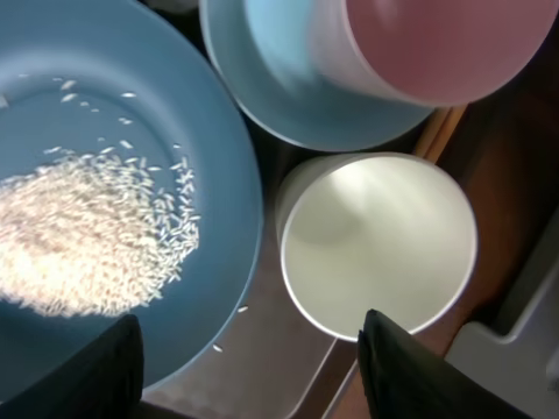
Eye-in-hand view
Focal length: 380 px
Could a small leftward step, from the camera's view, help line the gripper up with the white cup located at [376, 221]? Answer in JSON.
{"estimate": "no"}
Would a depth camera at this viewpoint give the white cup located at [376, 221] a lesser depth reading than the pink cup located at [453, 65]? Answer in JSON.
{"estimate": "no"}
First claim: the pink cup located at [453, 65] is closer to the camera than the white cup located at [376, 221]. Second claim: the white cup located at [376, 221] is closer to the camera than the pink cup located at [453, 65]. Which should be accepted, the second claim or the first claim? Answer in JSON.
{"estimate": "the first claim"}
